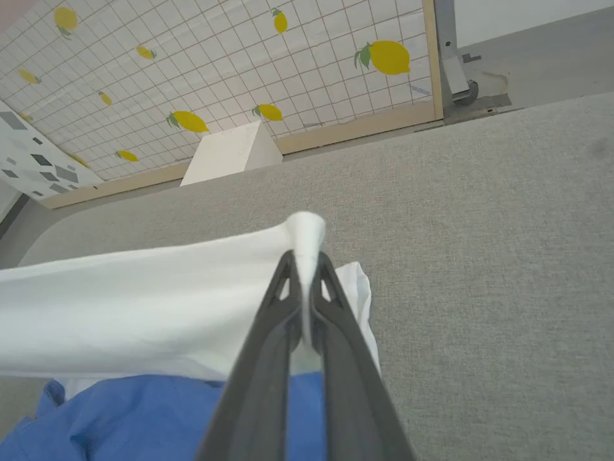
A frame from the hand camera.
When pixel x=527, y=210 and pixel x=93, y=30 are compared by distance to the camera, the closer is pixel x=527, y=210.
With pixel x=176, y=360 set to zero depth, pixel x=558, y=48 sits at 67 cm.
Measured point to point, pixel x=304, y=177 and pixel x=556, y=301 are 24 cm apart.
In this image, the depth of pixel x=556, y=301 is roughly 19 cm.
Between pixel x=478, y=102 and pixel x=304, y=177, the one that lies farther from the camera is pixel x=478, y=102.
A string stretched from pixel x=176, y=360 to pixel x=558, y=48 would measure 110 cm.
The straight-line distance between pixel x=93, y=30 and pixel x=478, y=102 is 98 cm.
